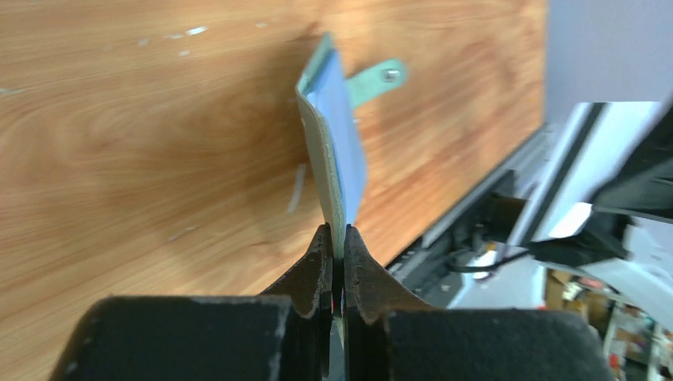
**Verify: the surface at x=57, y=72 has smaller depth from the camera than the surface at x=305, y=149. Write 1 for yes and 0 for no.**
1

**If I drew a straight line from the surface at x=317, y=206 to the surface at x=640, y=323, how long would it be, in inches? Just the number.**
211.1

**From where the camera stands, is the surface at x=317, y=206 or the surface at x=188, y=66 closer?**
surface at x=188, y=66

